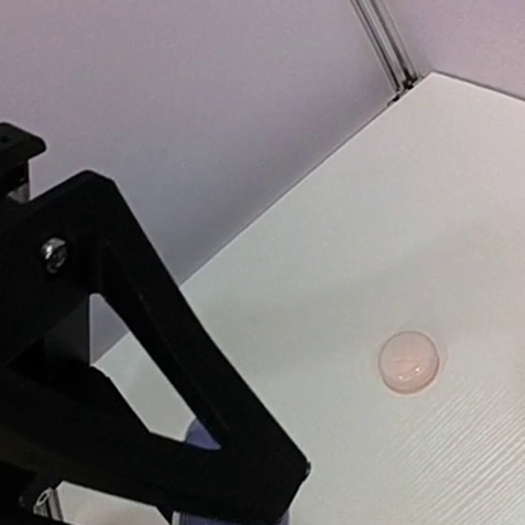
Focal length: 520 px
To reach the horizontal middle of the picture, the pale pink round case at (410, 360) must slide left.
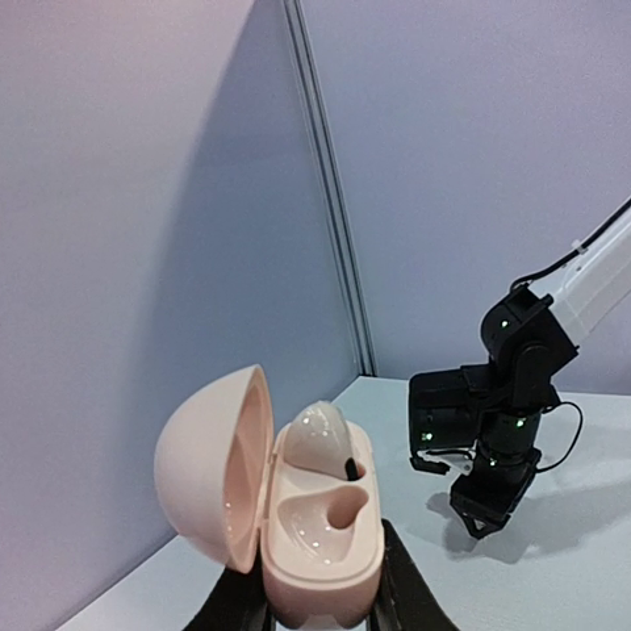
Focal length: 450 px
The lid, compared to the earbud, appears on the left side in the image.
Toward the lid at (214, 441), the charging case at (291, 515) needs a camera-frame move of 0.5 inches to the left, 0.6 inches up and 0.1 inches back.
